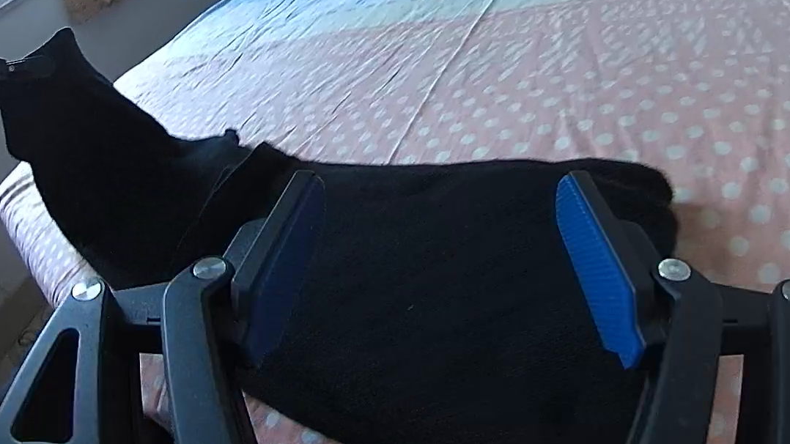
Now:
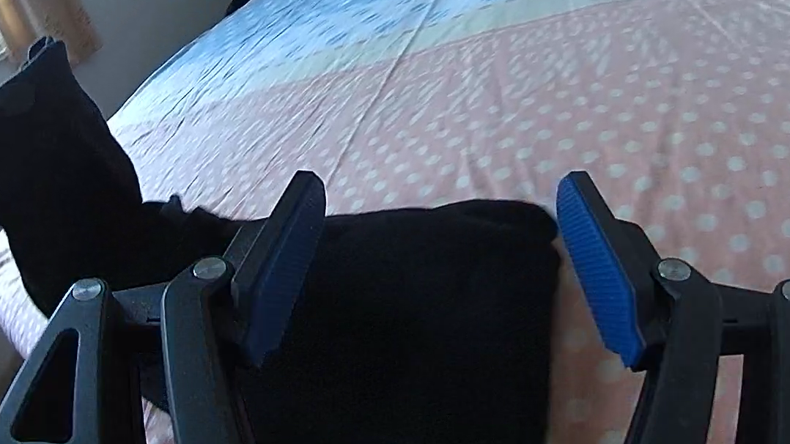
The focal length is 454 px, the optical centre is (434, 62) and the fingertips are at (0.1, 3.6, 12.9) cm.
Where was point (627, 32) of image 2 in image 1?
[721, 18]
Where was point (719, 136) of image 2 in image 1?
out of view
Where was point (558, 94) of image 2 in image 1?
[656, 68]
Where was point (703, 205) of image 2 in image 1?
out of view
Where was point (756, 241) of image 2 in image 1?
out of view
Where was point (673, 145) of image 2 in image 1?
[776, 130]
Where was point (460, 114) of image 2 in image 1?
[554, 76]
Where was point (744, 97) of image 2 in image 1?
out of view
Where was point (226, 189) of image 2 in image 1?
[288, 127]
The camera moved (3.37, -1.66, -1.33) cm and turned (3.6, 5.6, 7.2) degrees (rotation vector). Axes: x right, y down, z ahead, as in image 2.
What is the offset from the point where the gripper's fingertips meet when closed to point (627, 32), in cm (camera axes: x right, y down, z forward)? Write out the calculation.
Same point in image 1: (721, 18)
Lens distortion: too large to triangulate
Depth by eye ≈ 32.3 cm
Right of the camera ≈ 14.7 cm
Down from the camera ≈ -2.2 cm
From the fingertips = (right, down, depth) − fingertips = (14.7, -2.2, 32.3) − (0.1, 3.6, 12.9) = (14.6, -5.8, 19.4) cm
Between the fingers? no
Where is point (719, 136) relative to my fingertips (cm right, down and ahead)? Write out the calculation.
Same point in image 1: out of view, so can't triangulate
Depth by eye ≈ 19.2 cm
Right of the camera ≈ 14.2 cm
Down from the camera ≈ 3.7 cm
From the fingertips = (right, down, depth) − fingertips = (14.2, 3.7, 19.2) − (0.1, 3.6, 12.9) = (14.1, 0.1, 6.3) cm
Between the fingers? no
